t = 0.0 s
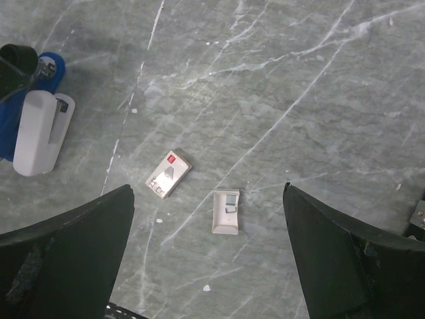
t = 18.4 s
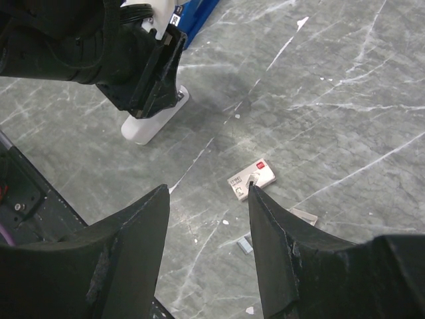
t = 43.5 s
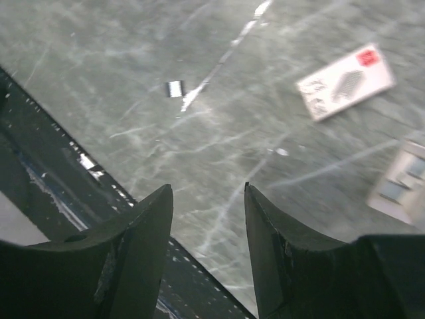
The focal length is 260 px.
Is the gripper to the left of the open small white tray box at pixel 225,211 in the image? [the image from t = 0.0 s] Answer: yes
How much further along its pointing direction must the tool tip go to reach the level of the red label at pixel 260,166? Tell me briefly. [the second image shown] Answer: About 0.12 m along the axis.
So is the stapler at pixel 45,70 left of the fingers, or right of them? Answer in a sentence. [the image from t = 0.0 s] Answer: It's left for the stapler at pixel 45,70.
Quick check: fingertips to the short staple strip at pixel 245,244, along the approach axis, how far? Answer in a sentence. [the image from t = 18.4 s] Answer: It's 0.04 m.
